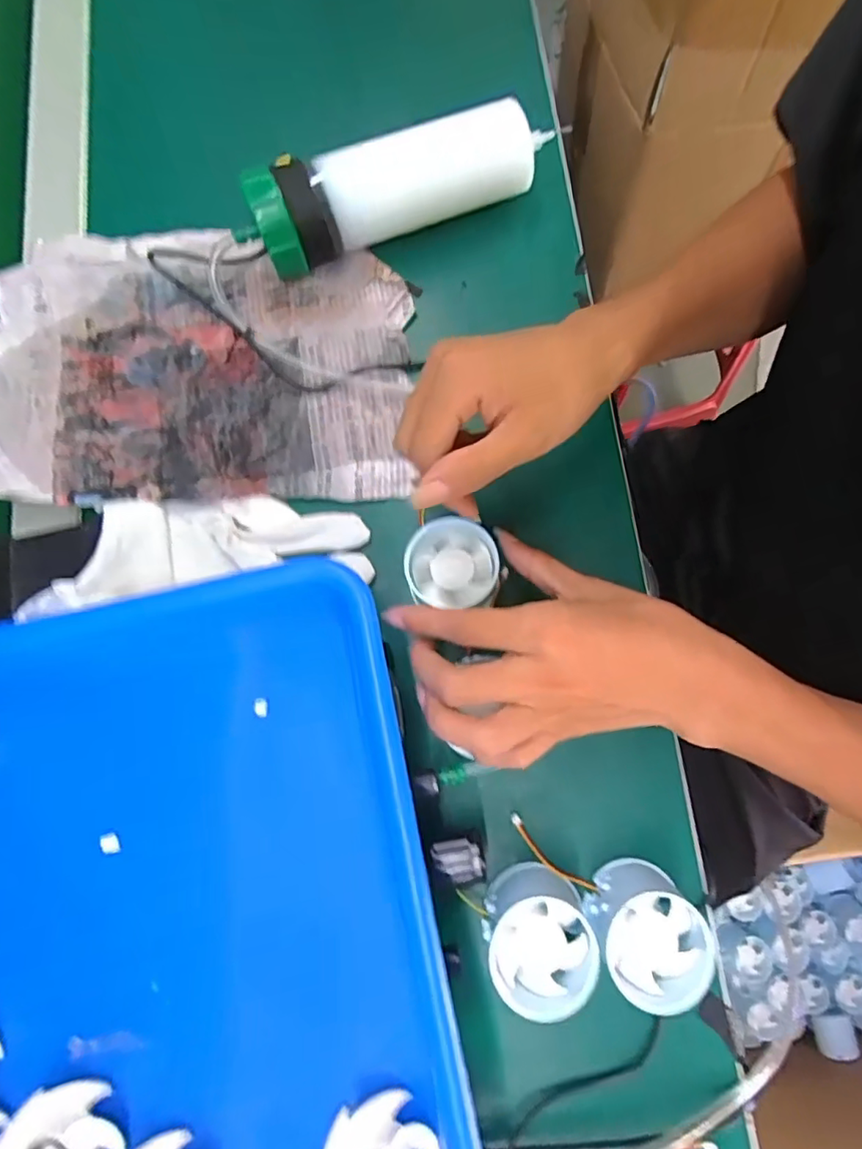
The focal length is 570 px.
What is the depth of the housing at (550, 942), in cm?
29.7
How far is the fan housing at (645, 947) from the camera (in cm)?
29.8
